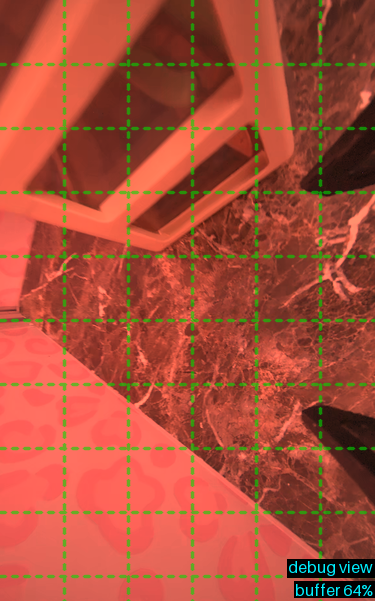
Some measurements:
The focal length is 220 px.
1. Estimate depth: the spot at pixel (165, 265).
Approximately 0.264m.
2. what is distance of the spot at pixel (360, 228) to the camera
Roughly 0.177m from the viewpoint.
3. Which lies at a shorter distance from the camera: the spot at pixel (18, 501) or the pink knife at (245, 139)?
The pink knife at (245, 139) is the nearer one.
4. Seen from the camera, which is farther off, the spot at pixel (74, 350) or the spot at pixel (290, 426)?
That would be the spot at pixel (74, 350).
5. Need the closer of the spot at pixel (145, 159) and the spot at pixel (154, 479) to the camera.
It looks like the spot at pixel (145, 159) is nearer.
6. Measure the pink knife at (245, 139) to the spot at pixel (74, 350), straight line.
My estimate is 0.344m.
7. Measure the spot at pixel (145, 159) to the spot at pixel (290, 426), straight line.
roughly 0.253m
